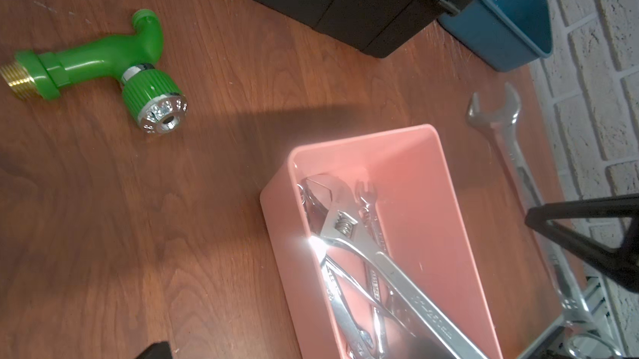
Question: how far to strafe and how far to raise or lower to aim at the green tap
Answer: The offset is 12.1cm left and 9.2cm up.

Question: From the wrist camera view, how far is the black toolbox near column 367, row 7 from the fingertips?
Answer: Looks like 29.0cm.

Question: Is the green tap still farther away than 9cm along the line the tool tip is pointing? Return a boolean.
Answer: true

